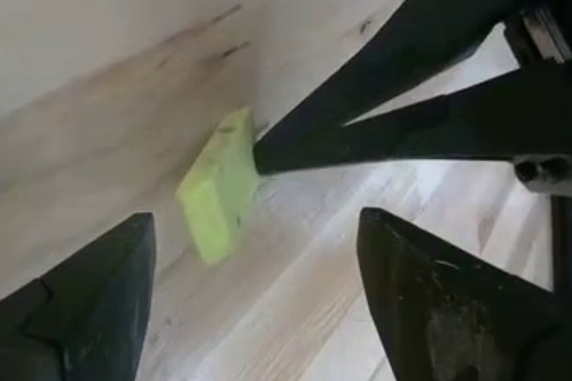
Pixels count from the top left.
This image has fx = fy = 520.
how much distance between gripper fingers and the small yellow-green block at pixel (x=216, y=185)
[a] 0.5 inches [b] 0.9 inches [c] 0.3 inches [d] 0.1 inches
[b] 0.9 inches
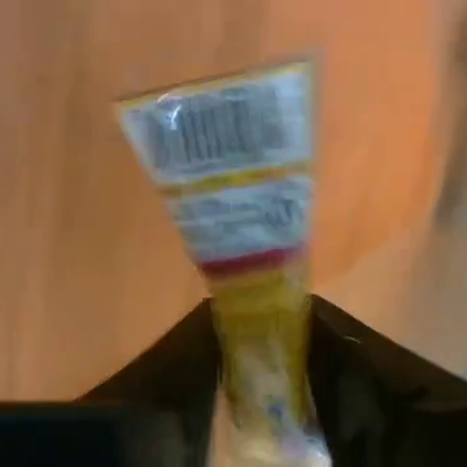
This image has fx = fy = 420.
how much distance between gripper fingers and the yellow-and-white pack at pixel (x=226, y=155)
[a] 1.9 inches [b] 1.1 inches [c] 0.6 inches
[a] 1.9 inches
